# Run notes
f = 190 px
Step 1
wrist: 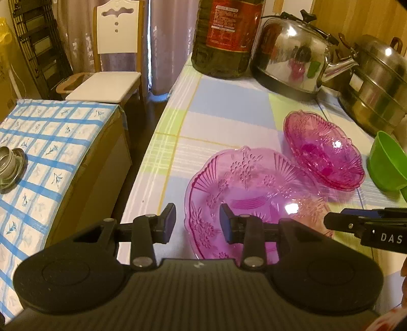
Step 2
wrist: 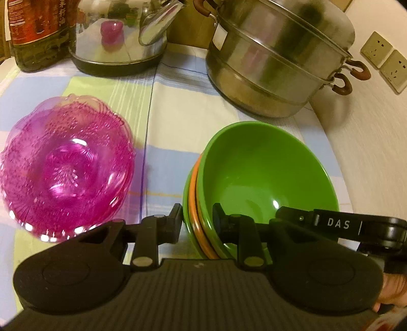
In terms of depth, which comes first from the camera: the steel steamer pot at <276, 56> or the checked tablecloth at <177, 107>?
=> I'd say the steel steamer pot.
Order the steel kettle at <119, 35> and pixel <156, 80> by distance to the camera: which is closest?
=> The steel kettle at <119, 35>.
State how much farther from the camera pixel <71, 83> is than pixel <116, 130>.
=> 2.7 inches.
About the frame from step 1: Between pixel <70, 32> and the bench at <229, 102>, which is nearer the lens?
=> Pretty sure it's the bench at <229, 102>.
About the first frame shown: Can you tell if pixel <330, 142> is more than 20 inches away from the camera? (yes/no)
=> no
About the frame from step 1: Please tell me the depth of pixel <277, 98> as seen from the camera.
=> 17.1 inches from the camera.
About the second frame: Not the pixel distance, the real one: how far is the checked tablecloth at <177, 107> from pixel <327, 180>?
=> Best guess: 10.5 inches.
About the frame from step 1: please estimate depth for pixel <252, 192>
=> 8.8 inches from the camera.
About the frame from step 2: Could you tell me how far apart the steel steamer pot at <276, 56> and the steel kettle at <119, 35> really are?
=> ~10.7 inches
